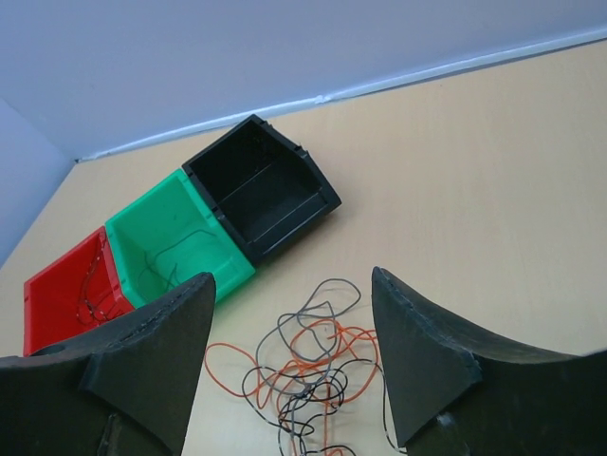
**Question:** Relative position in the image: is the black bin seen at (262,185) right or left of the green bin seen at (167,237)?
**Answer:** right

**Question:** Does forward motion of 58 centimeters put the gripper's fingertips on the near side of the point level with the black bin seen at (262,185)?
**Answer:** No

